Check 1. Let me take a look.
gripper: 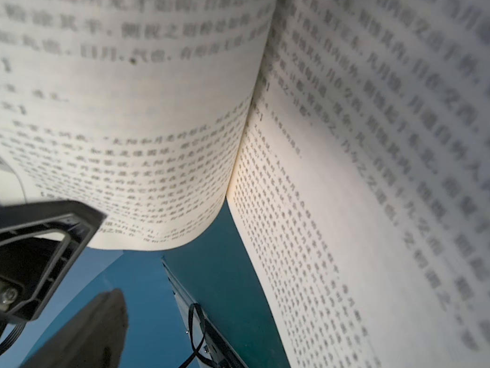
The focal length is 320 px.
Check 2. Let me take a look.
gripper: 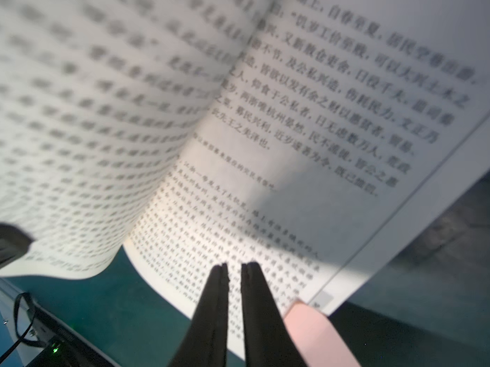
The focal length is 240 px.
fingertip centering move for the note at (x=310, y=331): right: 4 centimeters, down: 4 centimeters
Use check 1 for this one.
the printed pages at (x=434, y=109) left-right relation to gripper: right
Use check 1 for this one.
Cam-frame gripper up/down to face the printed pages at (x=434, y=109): up
